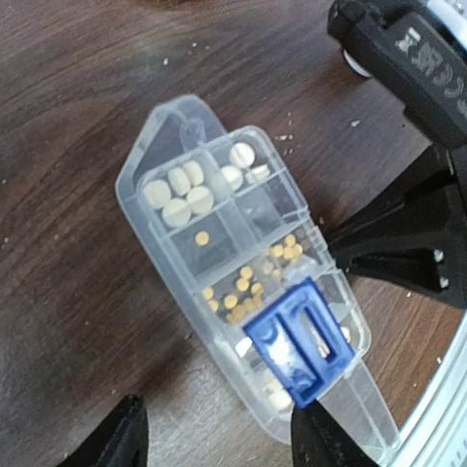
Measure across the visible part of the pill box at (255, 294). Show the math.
Actual size ≈ 7.3 cm
Opposite edges: (194, 330), (328, 252)
Apparent size = √((328 − 194)² + (330 − 252)²) = 155 px
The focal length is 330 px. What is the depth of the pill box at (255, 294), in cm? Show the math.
Distance = focal length × actual size ÷ apparent size = 330 × 7.3 ÷ 155 = 15.5 cm
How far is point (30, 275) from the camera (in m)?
0.12
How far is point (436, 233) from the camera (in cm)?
10.0
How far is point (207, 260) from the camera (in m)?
0.14
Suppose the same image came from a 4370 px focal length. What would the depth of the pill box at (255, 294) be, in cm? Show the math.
Distance = focal length × actual size ÷ apparent size = 4370 × 7.3 ÷ 155 = 205.8 cm
